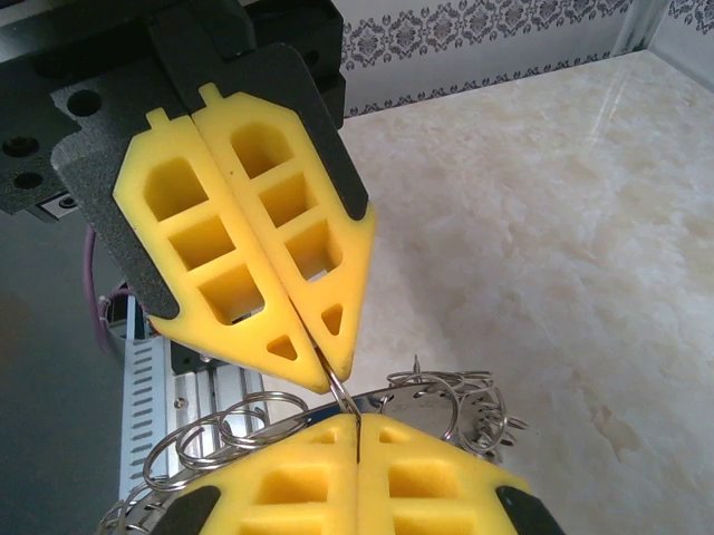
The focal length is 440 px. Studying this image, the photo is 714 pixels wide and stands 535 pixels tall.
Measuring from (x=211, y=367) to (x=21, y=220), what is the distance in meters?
0.365

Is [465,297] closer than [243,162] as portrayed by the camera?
No

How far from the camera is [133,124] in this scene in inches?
3.25

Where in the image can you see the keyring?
(491, 404)

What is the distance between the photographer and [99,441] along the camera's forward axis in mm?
383

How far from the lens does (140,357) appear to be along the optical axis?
0.432 metres

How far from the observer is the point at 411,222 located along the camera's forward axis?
1.699ft

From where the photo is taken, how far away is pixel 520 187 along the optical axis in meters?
0.541

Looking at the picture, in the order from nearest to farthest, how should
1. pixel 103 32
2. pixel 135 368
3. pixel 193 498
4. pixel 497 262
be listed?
pixel 193 498, pixel 103 32, pixel 135 368, pixel 497 262

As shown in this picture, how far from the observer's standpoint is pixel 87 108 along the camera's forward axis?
8.6cm

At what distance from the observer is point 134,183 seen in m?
0.081

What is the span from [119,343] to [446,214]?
38.3cm

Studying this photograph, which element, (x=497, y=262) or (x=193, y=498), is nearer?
(x=193, y=498)

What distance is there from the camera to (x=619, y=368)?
0.393m

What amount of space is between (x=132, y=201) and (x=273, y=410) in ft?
1.117

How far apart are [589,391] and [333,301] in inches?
14.65

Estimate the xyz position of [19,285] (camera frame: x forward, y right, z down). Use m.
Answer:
(0.496, -0.386, 0.016)

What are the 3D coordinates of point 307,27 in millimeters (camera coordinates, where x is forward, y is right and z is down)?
(120, -14, -68)
